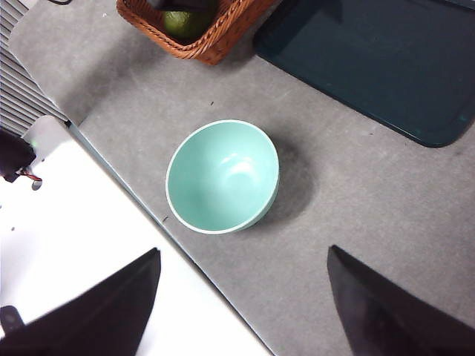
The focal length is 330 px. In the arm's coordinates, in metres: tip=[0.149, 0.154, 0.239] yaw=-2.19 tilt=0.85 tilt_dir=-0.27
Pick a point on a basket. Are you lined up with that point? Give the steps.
Basket: pixel (215, 33)
Where the gripper would land if lowered vertically: (328, 299)
Error right in the picture: about -0.090 m
Error up in the picture: about 0.285 m
Picture right, in the arm's axes = (cos(yaw), sin(yaw)) = (cos(-2.19), sin(-2.19)) = (-0.580, -0.814)
Picture up, in the arm's axes = (-sin(yaw), cos(yaw)) = (0.814, -0.580)
Move = error right * picture right + error up * picture up = -0.090 * (-0.580, -0.814) + 0.285 * (0.814, -0.580) = (0.284, -0.092) m
New position = tip + move = (0.149, 0.154) + (0.284, -0.092) = (0.433, 0.062) m
Distance to move = sqrt(0.284^2 + (-0.092)^2) = 0.299 m
Lined up (within 0.02 m)? 0.299 >= 0.02, so no
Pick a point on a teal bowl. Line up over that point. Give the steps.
Teal bowl: pixel (223, 176)
Where the gripper would land if lowered vertically: (328, 299)
Error right in the picture: about -0.106 m
Error up in the picture: about 0.135 m
Picture right, in the arm's axes = (cos(yaw), sin(yaw)) = (cos(-2.19), sin(-2.19)) = (-0.580, -0.814)
Picture up, in the arm's axes = (-sin(yaw), cos(yaw)) = (0.814, -0.580)
Move = error right * picture right + error up * picture up = -0.106 * (-0.580, -0.814) + 0.135 * (0.814, -0.580) = (0.171, 0.008) m
New position = tip + move = (0.149, 0.154) + (0.171, 0.008) = (0.320, 0.162) m
Distance to move = sqrt(0.171^2 + 0.008^2) = 0.171 m
Lined up already (within 0.02 m)? 0.171 >= 0.02, so no
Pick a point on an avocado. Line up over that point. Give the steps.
Avocado: pixel (185, 22)
Where the gripper would land if lowered vertically: (328, 299)
Error right in the picture: about -0.146 m
Error up in the picture: about 0.344 m
Picture right, in the arm's axes = (cos(yaw), sin(yaw)) = (cos(-2.19), sin(-2.19)) = (-0.580, -0.814)
Picture up, in the arm's axes = (-sin(yaw), cos(yaw)) = (0.814, -0.580)
Move = error right * picture right + error up * picture up = -0.146 * (-0.580, -0.814) + 0.344 * (0.814, -0.580) = (0.365, -0.081) m
New position = tip + move = (0.149, 0.154) + (0.365, -0.081) = (0.514, 0.073) m
Distance to move = sqrt(0.365^2 + (-0.081)^2) = 0.374 m
Lined up already (within 0.02 m)? 0.374 >= 0.02, so no
